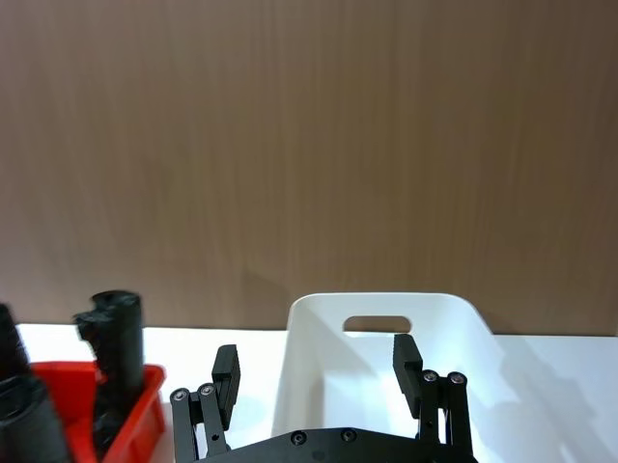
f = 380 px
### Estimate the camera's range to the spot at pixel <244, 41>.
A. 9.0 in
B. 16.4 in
B

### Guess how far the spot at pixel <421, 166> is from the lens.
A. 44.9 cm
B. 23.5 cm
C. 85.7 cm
A

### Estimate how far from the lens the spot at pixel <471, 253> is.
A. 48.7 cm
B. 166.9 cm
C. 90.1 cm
A

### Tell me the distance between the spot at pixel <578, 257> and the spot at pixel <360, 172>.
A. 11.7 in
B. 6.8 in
A

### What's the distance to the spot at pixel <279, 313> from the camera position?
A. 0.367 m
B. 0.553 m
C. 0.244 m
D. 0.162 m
B

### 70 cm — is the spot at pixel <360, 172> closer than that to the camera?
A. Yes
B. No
A

